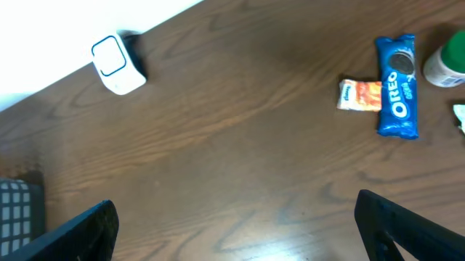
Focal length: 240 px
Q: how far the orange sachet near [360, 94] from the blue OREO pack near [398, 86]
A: 6.4 cm
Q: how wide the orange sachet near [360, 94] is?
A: 7.1 cm
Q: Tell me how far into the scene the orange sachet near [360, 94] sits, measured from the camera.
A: 43.6 cm
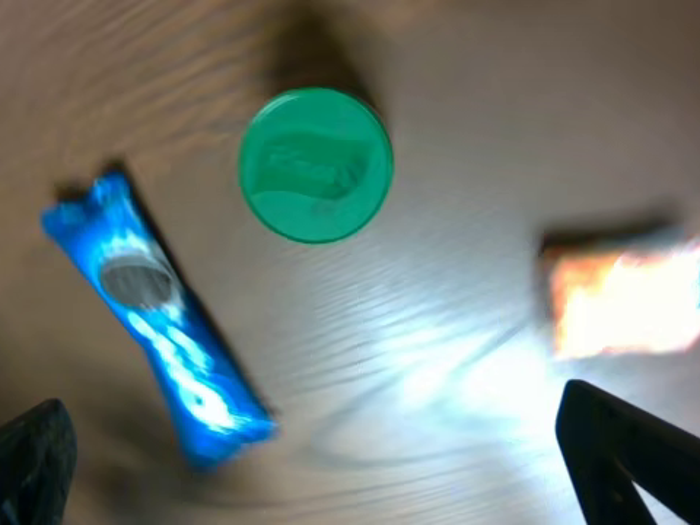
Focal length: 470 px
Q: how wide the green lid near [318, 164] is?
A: 6.4 cm
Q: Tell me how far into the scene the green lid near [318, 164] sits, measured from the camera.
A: 19.6 cm
